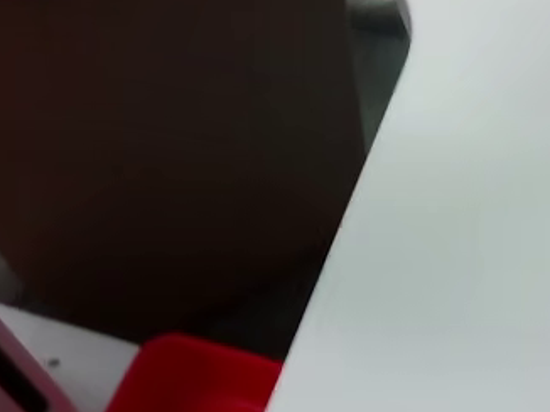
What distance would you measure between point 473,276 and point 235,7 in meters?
0.572

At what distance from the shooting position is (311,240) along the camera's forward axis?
1084mm

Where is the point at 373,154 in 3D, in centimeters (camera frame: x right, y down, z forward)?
(3.0, -1.6, 31.2)

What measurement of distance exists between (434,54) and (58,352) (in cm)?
66.1

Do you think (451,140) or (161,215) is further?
(161,215)

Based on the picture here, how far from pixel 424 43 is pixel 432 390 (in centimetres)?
12.4

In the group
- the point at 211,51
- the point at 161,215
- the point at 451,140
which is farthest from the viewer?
the point at 161,215

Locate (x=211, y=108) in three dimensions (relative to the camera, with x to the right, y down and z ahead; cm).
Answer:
(-5.3, -8.2, 87.9)

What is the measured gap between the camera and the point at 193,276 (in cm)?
102.3

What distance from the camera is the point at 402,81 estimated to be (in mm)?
327

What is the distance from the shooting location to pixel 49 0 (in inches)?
28.86

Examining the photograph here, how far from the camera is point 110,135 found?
84.4cm

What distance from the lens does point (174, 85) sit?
84.1cm

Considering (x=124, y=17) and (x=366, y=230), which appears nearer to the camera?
(x=366, y=230)

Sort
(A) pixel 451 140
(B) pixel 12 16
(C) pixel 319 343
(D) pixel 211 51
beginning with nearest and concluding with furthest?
(C) pixel 319 343, (A) pixel 451 140, (B) pixel 12 16, (D) pixel 211 51

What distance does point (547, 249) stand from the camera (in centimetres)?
28.1

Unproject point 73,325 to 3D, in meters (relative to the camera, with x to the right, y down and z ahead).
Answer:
(-0.191, 0.113, 0.986)

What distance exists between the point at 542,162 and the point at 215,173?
2.141ft

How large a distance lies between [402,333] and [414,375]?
0.013m

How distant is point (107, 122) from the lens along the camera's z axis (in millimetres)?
833

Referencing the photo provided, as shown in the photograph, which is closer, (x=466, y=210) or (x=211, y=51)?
(x=466, y=210)

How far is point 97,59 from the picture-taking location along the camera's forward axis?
78.6 cm

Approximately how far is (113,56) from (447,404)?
58.0 centimetres
